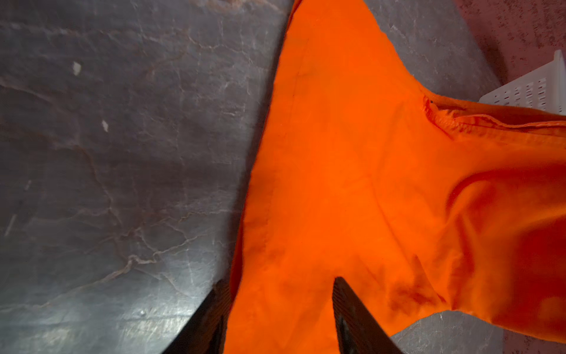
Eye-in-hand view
1. how far between pixel 232,103 and the orange cloth near 352,183
13.0 cm.
2. Who is nearer to the camera, the orange cloth near 352,183 or pixel 232,103?
Pixel 232,103.
3. Tell me which of pixel 169,321 and pixel 345,33 is more distant from the lens.
Pixel 345,33.
4. Need to know if pixel 459,196 is further from the camera than pixel 384,336.
Yes.
5. How far are pixel 476,136 and pixel 345,33 from each other?
22.7 cm.
